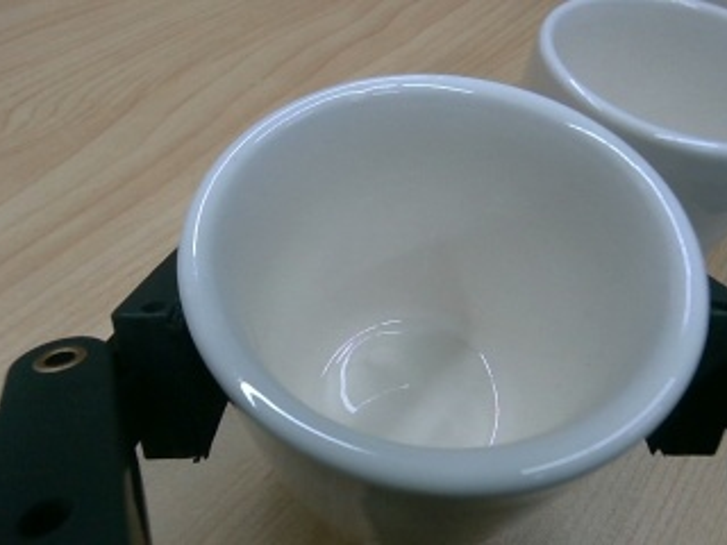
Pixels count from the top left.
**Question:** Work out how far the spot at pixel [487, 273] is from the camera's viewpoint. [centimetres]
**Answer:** 10.6 centimetres

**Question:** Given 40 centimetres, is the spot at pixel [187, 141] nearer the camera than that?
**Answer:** yep

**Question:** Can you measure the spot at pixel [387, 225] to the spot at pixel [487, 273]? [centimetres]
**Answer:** 2.4 centimetres

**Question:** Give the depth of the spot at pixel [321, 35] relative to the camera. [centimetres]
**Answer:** 23.3 centimetres

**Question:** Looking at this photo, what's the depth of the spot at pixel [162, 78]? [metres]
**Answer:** 0.209 metres

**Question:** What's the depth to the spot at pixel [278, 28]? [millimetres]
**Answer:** 235 millimetres

